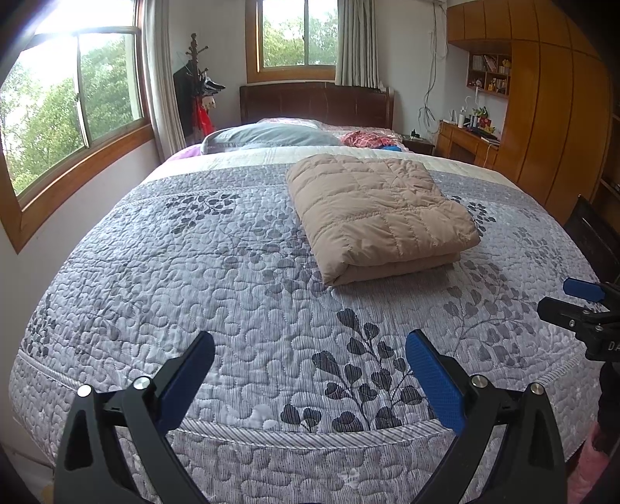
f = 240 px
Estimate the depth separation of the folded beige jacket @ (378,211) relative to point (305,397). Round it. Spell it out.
nine centimetres
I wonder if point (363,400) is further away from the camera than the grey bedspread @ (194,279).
no
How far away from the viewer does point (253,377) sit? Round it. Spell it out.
twenty-two centimetres
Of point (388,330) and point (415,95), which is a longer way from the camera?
point (415,95)
